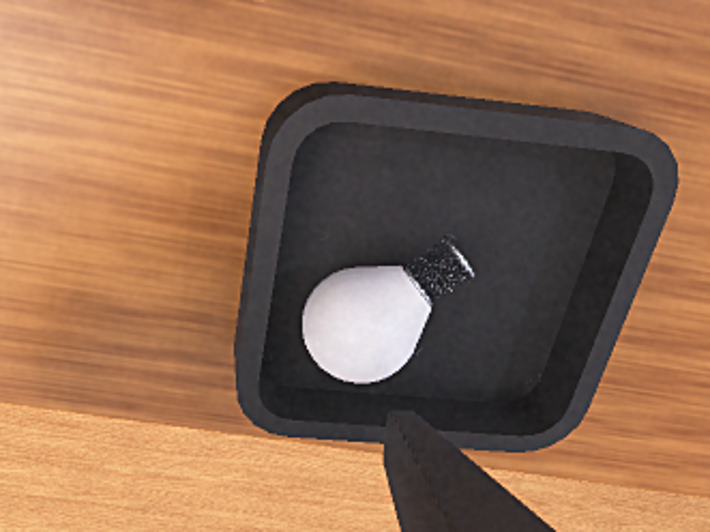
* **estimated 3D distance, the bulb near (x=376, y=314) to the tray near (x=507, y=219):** 0.046 metres
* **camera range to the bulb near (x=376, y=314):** 0.143 metres
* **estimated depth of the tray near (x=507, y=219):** 0.168 metres
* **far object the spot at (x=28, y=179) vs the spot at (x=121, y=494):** The spot at (x=121, y=494)
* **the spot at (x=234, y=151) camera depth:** 0.149 metres
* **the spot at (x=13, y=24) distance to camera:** 0.128 metres
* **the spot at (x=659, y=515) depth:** 1.410 metres
